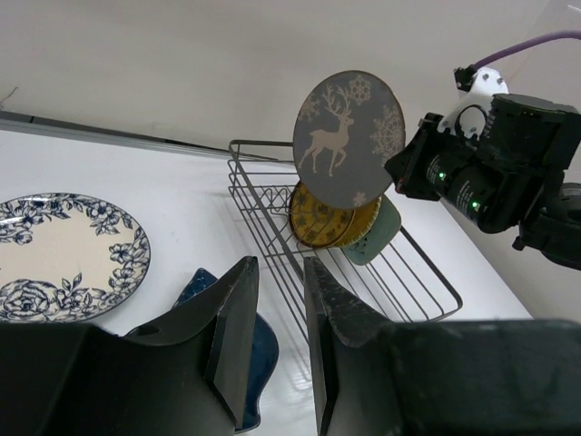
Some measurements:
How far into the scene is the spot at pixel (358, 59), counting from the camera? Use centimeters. 73.7 cm or so.
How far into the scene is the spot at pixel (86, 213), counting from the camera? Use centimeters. 51.3 cm or so.
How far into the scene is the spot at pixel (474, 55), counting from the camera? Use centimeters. 82.2 cm or so.
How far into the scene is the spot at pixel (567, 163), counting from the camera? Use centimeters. 30.0 cm or so.
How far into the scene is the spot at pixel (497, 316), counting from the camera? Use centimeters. 73.2 cm or so.
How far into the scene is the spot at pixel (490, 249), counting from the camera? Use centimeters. 90.7 cm or so.
